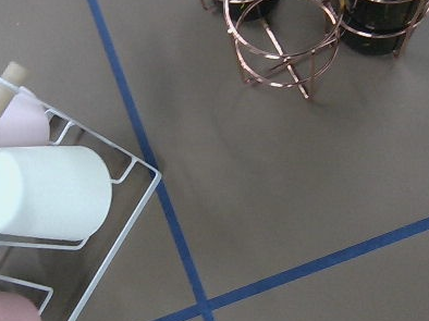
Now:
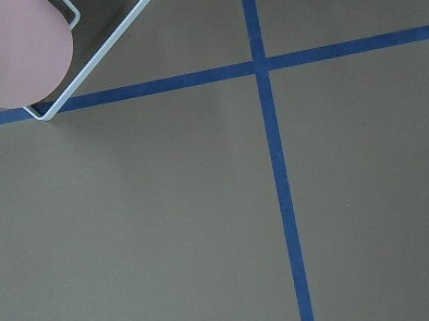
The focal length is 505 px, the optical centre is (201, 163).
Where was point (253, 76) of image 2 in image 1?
[199, 317]
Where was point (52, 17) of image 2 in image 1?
[19, 319]
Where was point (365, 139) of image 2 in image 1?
out of view
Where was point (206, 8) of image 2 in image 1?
[153, 266]
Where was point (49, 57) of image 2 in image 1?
out of view
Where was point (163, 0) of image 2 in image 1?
[118, 265]
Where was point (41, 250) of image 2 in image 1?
out of view
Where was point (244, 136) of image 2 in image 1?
out of view
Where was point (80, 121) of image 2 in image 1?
out of view
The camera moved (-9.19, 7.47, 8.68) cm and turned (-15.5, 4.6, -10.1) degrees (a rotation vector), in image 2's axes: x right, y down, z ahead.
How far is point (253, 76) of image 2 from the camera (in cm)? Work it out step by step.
Match in image 1: (199, 317)
Lens distortion: small
Corrected for the turn = (199, 317) rotated by (15.5, -4.6, 10.1) degrees = (145, 171)
Parallax in x = 145 - 253 = -108 px
Pixels from centre = 145 - 201 = -56 px
Depth = (focal length * move right - pixels from centre * move ahead) / parallax = (505 * (-9.19) - (-56) * 8.68) / (-108) = (-4640.95 - (-486.08)) / (-108) = -4154.87 / (-108) = 38.5 cm
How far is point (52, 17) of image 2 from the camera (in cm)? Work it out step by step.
Match in image 1: (19, 319)
Lens distortion: small
Corrected for the turn = (19, 319) rotated by (15.5, -4.6, 10.1) degrees = (-33, 144)
Parallax in y = 144 - 17 = 127 px
Pixels from centre = 144 - 163 = -19 px
Depth = (focal length * move down - pixels from centre * move ahead) / parallax = (505 * 7.47 - (-19) * 8.68) / 127 = (3772.35 - (-164.92)) / 127 = 3937.27 / 127 = 31.0 cm
